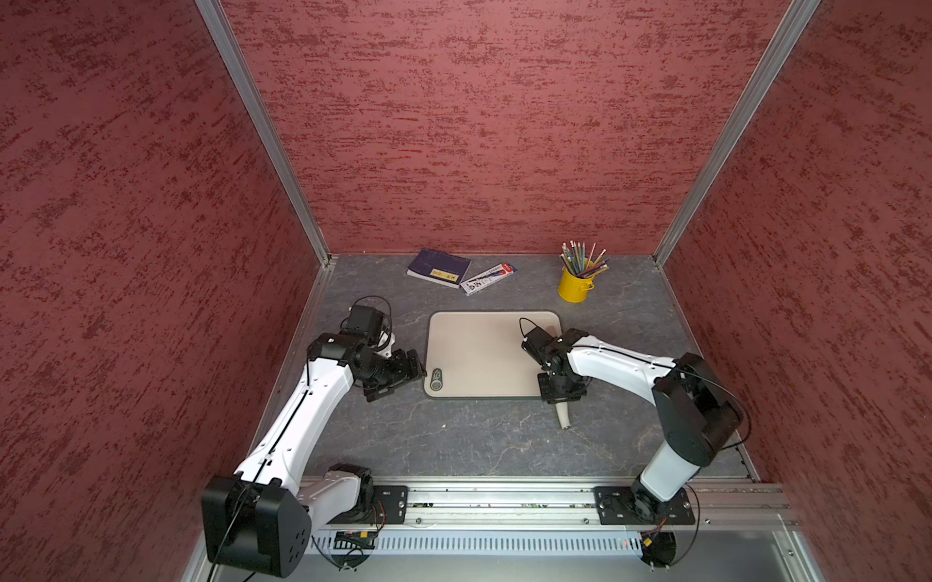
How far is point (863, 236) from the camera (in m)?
0.616
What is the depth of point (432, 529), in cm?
72.8
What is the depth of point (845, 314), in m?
0.645
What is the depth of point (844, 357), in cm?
64.7
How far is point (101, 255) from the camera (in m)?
0.523
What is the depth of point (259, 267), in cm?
91.3
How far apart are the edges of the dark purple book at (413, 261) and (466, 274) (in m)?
0.189
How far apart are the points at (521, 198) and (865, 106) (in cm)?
71.9
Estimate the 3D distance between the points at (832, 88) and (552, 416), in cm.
88.2
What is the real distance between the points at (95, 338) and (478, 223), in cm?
91.3
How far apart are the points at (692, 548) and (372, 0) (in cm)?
127.4
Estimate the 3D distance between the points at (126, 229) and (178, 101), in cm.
27.4
